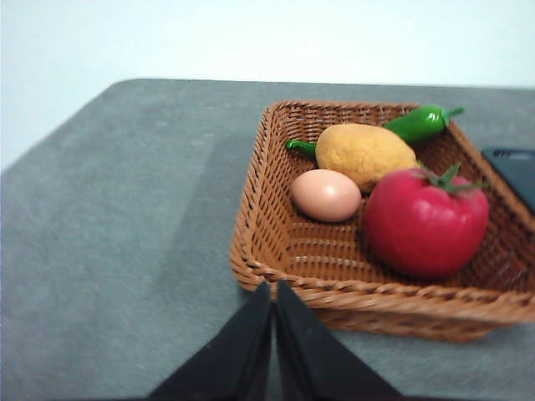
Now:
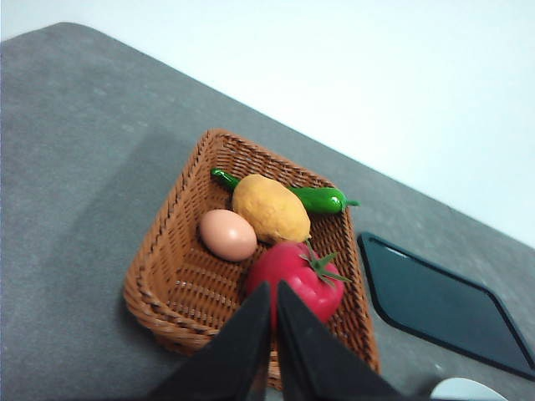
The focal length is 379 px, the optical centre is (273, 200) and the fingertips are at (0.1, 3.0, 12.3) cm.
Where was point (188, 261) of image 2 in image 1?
[294, 236]
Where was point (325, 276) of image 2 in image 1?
[457, 190]
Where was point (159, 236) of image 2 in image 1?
[250, 211]
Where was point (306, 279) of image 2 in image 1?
[434, 198]
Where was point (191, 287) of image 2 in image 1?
[307, 259]
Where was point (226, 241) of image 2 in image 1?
[326, 201]
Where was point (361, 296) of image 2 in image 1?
[512, 201]
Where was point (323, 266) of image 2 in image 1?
[449, 182]
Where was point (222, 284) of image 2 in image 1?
[340, 247]
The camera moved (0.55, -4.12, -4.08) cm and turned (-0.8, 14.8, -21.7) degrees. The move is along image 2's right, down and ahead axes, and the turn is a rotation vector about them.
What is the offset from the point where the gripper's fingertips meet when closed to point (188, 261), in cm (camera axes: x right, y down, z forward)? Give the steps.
In image 1: (294, 236)
Lens distortion: small
Corrected for the turn = (294, 236) rotated by (0.8, -14.8, 21.7) degrees = (183, 218)
Shift in y = 218 - 261 = -43 px
Pixels from centre = 218 - 200 = 18 px
Depth = (focal length · move down - pixels from centre · move ahead) / shift = (379 · (-4.12) - 18 · (-4.08)) / (-43) = (-1561.48 - (-73.44)) / (-43) = -1488.04 / (-43) = 34.6 cm
Right of the camera = (x - centre x) · depth / focal length = (188 - 273) · 34.6 / 379 = -7.8 cm
Down from the camera = (y - centre y) · depth / focal length = (261 - 200) · 34.6 / 379 = 5.6 cm
Offset = (right, down, depth) - fingertips = (-7.8, 5.6, 34.6) - (0.1, 3.0, 12.3) = (-7.9, 2.6, 22.3) cm
Between the fingers? no
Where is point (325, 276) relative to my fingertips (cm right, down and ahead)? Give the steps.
In image 1: (457, 190)
Lens distortion: small
Corrected for the turn = (457, 190) rotated by (0.8, -14.8, 21.7) degrees = (342, 231)
Shift in y = 231 - 276 = -45 px
Pixels from centre = 231 - 200 = 31 px
Depth = (focal length · move down - pixels from centre · move ahead) / shift = (379 · (-4.12) - 31 · (-4.08)) / (-45) = (-1561.48 - (-126.48)) / (-45) = -1435 / (-45) = 31.9 cm
Right of the camera = (x - centre x) · depth / focal length = (325 - 273) · 31.9 / 379 = 4.4 cm
Down from the camera = (y - centre y) · depth / focal length = (276 - 200) · 31.9 / 379 = 6.4 cm
Offset = (right, down, depth) - fingertips = (4.4, 6.4, 31.9) - (0.1, 3.0, 12.3) = (4.3, 3.4, 19.6) cm
Between the fingers? no
